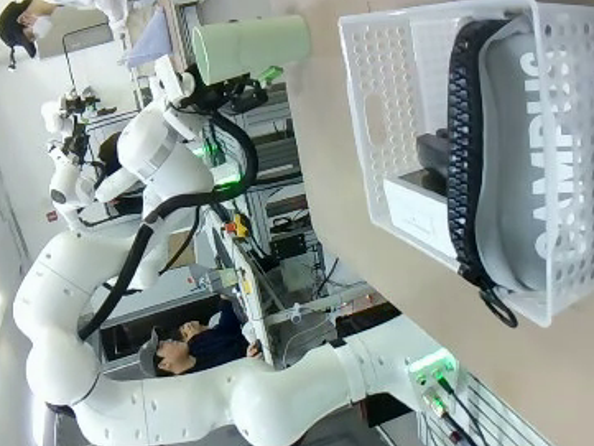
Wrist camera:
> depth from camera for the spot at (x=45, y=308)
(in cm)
87.1 centimeters
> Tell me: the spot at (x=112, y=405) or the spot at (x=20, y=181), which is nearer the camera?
The spot at (x=112, y=405)
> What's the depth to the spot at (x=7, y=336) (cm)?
441.0 centimeters
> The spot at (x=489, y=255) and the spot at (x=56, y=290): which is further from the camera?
The spot at (x=56, y=290)
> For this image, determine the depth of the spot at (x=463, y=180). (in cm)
38.6 centimeters
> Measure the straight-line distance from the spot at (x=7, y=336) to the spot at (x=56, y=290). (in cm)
412.9 centimeters
